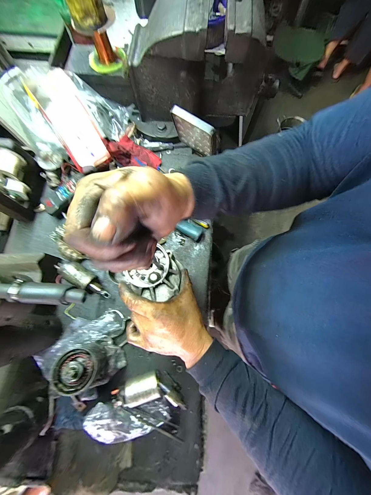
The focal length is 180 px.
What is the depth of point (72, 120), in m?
0.45
